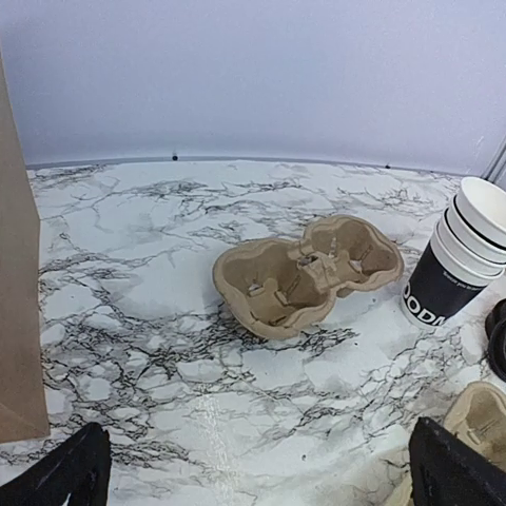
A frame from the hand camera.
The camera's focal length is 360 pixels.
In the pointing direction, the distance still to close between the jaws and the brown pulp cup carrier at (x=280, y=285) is 265 millimeters.
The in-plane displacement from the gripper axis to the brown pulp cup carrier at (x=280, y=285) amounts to 25 millimeters right and 91 millimeters down.
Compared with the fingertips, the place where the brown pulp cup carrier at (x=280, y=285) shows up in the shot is higher.
